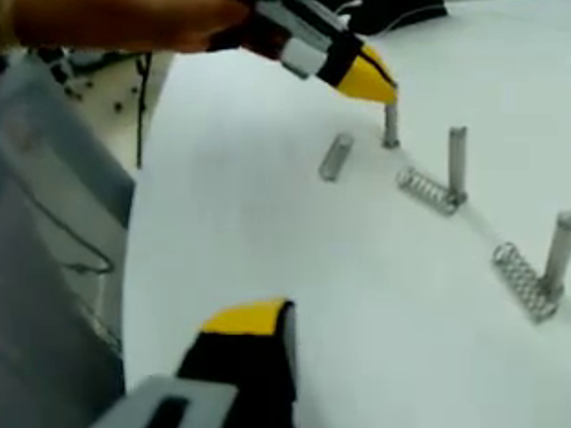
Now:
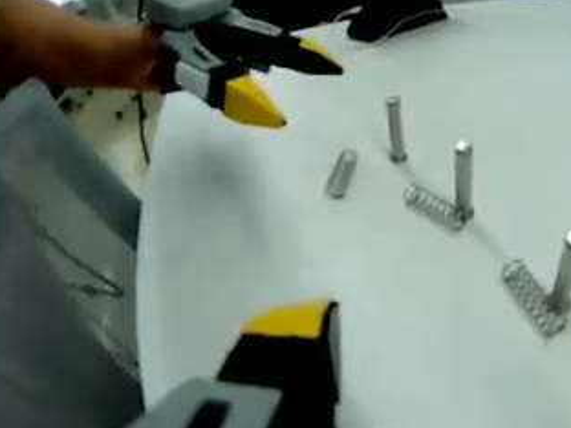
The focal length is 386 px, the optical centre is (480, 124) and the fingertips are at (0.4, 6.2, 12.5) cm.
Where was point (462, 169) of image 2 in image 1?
[455, 153]
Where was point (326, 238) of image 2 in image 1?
[318, 219]
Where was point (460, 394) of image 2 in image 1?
[445, 377]
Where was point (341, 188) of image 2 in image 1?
[334, 171]
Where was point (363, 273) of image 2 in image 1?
[352, 255]
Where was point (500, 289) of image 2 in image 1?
[491, 273]
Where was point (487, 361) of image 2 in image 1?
[475, 344]
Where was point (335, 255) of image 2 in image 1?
[326, 236]
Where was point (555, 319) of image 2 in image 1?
[546, 303]
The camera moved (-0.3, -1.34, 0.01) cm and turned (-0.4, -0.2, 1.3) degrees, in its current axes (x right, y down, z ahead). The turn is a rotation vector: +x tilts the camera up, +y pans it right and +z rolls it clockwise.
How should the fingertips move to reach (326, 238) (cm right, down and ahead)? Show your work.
Same point in image 1: (318, 219)
Lens distortion: too large to triangulate
Estimated depth ≈ 24.3 cm
Right of the camera ≈ -10.6 cm
Down from the camera ≈ 7.9 cm
Offset = (right, down, depth) - fingertips = (-10.6, 7.9, 24.3) - (0.4, 6.2, 12.5) = (-11.0, 1.7, 11.8) cm
Between the fingers? no
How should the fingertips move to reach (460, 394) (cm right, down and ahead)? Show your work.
Same point in image 1: (445, 377)
Lens distortion: too large to triangulate
Estimated depth ≈ 15.4 cm
Right of the camera ≈ -1.0 cm
Down from the camera ≈ 13.1 cm
Offset = (right, down, depth) - fingertips = (-1.0, 13.1, 15.4) - (0.4, 6.2, 12.5) = (-1.4, 6.9, 2.9) cm
Between the fingers? no
